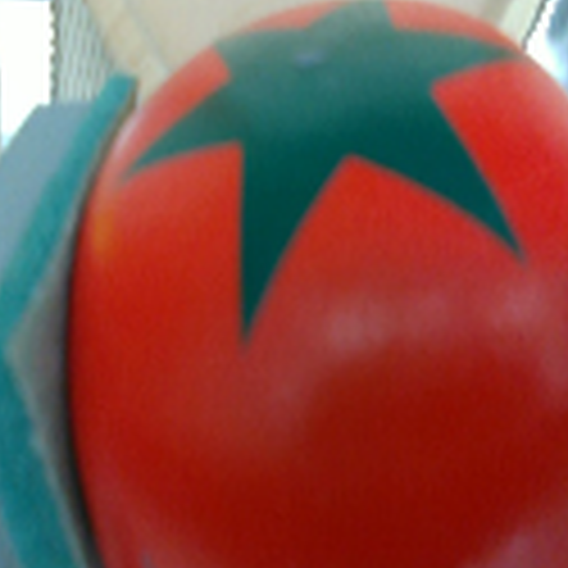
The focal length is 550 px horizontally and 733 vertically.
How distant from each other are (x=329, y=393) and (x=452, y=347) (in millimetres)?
10

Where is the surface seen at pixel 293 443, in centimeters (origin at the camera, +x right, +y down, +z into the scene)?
(0.1, 1.0, 4.6)

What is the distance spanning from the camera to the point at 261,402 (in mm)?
46

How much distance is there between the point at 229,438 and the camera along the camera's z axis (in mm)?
46

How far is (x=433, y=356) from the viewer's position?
4.5 cm

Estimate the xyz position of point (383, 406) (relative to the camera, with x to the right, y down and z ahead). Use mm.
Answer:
(8, 8, 45)

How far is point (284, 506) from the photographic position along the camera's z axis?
0.05m

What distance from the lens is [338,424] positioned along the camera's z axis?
0.148ft

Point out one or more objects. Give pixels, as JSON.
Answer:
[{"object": "round red plastic tomato", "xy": [315, 315]}]

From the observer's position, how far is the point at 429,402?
1.78 inches

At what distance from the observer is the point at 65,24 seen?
6.21 inches

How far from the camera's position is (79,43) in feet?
0.52
